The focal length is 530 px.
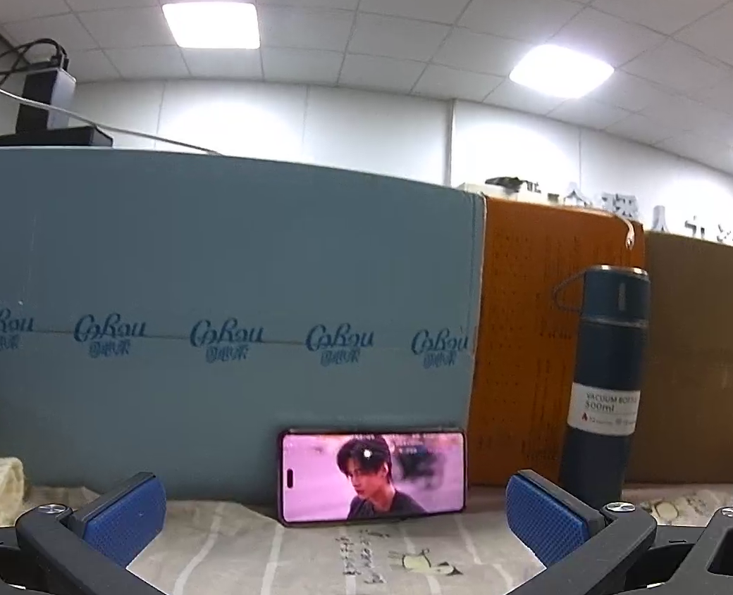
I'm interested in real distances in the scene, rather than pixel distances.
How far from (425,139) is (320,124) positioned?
834mm

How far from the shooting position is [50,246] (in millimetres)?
329

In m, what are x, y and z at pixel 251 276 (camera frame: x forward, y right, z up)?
(0.379, -0.083, 0.016)

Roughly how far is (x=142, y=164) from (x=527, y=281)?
35.6 cm

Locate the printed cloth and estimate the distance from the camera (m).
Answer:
[337, 568], 0.292 m

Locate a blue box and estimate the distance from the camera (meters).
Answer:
[196,322], 0.365 meters

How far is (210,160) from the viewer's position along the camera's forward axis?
1.211ft

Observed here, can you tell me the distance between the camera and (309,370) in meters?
0.393

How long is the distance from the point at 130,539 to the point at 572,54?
12.051 ft

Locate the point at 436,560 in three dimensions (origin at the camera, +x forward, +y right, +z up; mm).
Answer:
(321, 49, -175)

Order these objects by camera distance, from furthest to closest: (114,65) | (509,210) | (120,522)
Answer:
(114,65) > (509,210) > (120,522)

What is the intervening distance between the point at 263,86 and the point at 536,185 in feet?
7.507

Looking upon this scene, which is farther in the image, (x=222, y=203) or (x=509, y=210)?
(x=509, y=210)

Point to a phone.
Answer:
(372, 477)

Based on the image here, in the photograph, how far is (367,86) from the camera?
13.229 feet

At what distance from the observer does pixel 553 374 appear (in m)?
0.491

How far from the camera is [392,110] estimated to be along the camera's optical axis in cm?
405.5

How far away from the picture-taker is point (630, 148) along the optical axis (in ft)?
14.034

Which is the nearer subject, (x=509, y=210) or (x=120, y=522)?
(x=120, y=522)

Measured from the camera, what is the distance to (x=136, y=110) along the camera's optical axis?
12.403 feet
